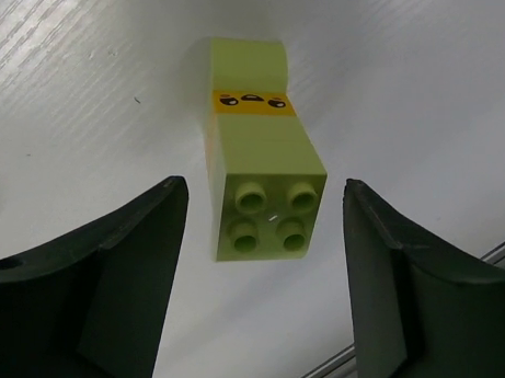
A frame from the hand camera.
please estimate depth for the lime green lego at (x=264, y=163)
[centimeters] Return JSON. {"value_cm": 13.3}
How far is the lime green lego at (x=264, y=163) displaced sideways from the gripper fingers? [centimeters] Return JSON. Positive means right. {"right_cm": 0.3}
